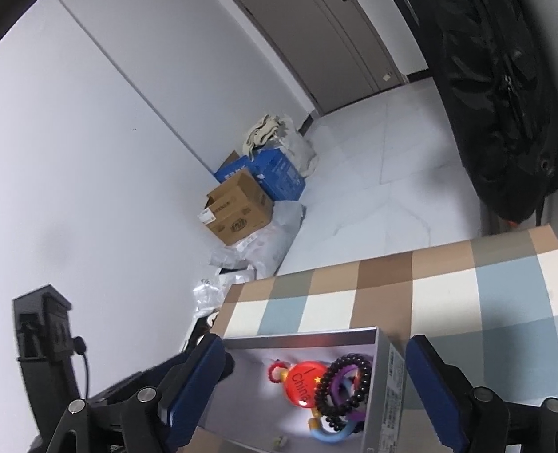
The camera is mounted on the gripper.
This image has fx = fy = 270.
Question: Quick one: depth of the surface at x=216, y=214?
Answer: I'd estimate 118.3 cm.

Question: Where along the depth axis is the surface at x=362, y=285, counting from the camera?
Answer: About 27.4 cm.

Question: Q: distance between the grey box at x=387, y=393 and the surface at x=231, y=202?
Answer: It's about 106.4 cm.

